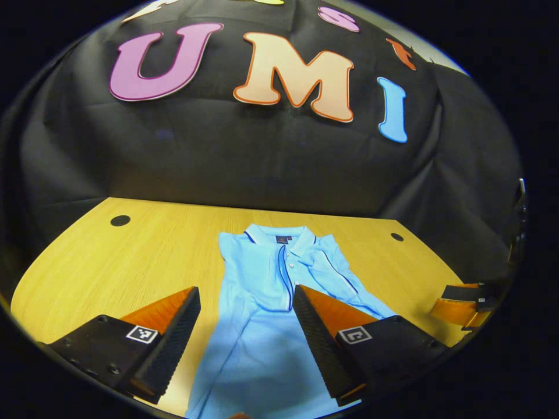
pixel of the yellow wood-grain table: (x=110, y=262)
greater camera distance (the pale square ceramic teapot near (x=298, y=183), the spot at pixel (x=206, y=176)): not in this picture
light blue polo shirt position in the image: (x=266, y=280)
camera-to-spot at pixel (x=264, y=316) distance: 8.2 in
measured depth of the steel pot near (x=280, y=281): not in view
